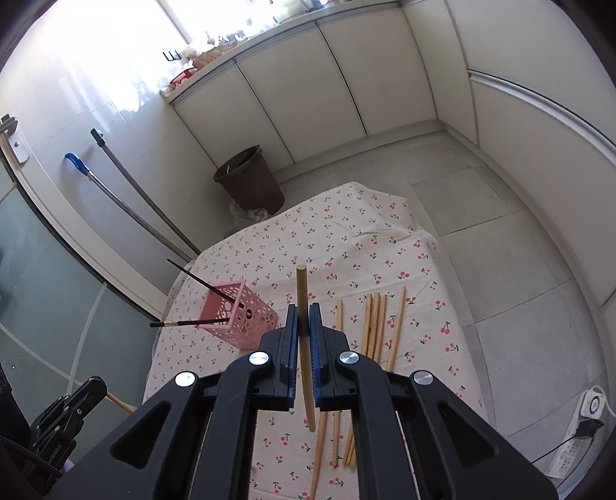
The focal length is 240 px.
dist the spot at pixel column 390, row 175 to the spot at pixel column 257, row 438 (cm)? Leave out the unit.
100.7
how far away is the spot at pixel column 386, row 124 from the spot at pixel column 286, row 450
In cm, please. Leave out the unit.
126.2
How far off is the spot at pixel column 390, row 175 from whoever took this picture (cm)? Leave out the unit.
93.5
